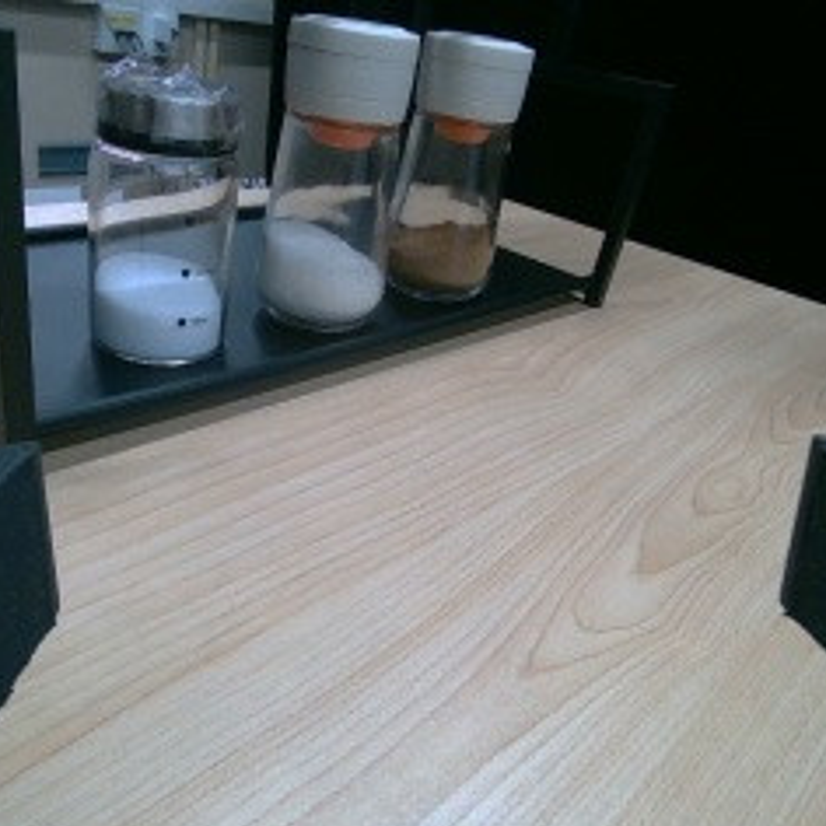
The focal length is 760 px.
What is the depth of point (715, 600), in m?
0.273
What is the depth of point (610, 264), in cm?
50.9
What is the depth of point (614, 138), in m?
0.957
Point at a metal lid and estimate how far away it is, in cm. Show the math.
Pixel: (169, 113)
Edges: (99, 97), (238, 117)
Apparent span = sqrt((238 - 99)**2 + (117 - 97)**2) = 140 px
Real span ~ 5.4 cm
Distance from the camera = focal length * real span / apparent span = 760 * 5.4 / 140 = 29.3 cm
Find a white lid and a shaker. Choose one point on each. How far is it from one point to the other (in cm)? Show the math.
White lid: pixel (355, 57), depth ~ 33.9 cm
Shaker: pixel (162, 166), depth ~ 30.4 cm
Offset in the image plane ~ 9.9 cm
Depth offset = 33.9 - 30.4 = 3.5 cm
Straight-line distance = sqrt(offset in the image plane**2 + depth offset**2) = sqrt(9.9**2 + 3.5**2) = 10.5 cm
